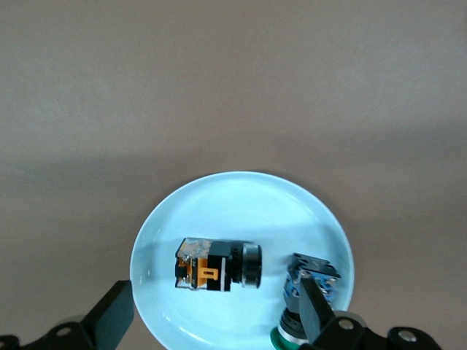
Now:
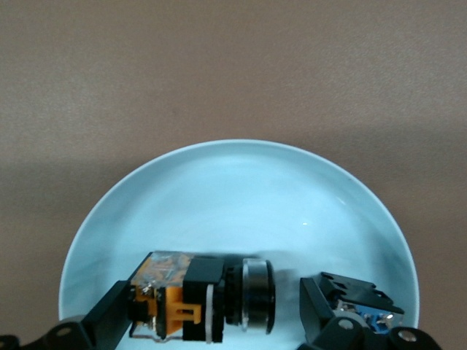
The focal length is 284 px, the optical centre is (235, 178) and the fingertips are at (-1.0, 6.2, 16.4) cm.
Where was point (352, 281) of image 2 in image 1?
[313, 259]
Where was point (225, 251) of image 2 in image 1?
[232, 239]
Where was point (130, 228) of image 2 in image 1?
[172, 223]
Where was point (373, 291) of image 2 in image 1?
[326, 265]
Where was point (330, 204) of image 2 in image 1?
[299, 209]
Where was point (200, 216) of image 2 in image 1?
[216, 216]
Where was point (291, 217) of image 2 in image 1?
[274, 217]
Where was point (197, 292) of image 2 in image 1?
[216, 262]
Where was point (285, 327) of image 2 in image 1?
[267, 284]
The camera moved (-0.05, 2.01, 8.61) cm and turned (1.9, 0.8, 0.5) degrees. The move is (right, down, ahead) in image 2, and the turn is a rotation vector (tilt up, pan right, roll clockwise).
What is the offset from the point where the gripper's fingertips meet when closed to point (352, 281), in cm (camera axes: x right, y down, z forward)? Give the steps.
Match in image 1: (313, 259)
Lens distortion: small
Without the rotation = (313, 259) rotated by (-1.9, -0.8, -0.5) degrees = (310, 268)
Shift in x = 310 - 352 = -42 px
Pixels from centre = 310 - 235 = 75 px
Depth = (focal length · move right - pixels from centre · move ahead) / shift = (284 · (-0.05) - 75 · 8.61) / (-42) = (-14.2 - 645.75) / (-42) = -659.95 / (-42) = 15.7 cm
Right of the camera = (x - centre x) · depth / focal length = (352 - 235) · 15.7 / 284 = 6.5 cm
Down from the camera = (y - centre y) · depth / focal length = (281 - 178) · 15.7 / 284 = 5.7 cm
From the fingertips = (right, down, depth) - fingertips = (6.5, 5.7, 15.7) - (-1.0, 6.2, 16.4) = (7.5, -0.5, -0.7) cm
Between the fingers? no
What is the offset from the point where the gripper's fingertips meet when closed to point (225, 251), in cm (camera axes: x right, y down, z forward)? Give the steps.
Match in image 1: (232, 239)
Lens distortion: small
Without the rotation = (232, 239) rotated by (-1.9, -0.8, -0.5) degrees = (229, 249)
Shift in x = 229 - 225 = 4 px, too small to triangulate
Depth ≈ 15.6 cm
Right of the camera = (x - centre x) · depth / focal length = (225 - 235) · 15.6 / 284 = -0.5 cm
Down from the camera = (y - centre y) · depth / focal length = (251 - 178) · 15.6 / 284 = 4.0 cm
From the fingertips = (right, down, depth) - fingertips = (-0.5, 4.0, 15.6) - (-1.0, 6.2, 16.4) = (0.5, -2.2, -0.8) cm
Between the fingers? no
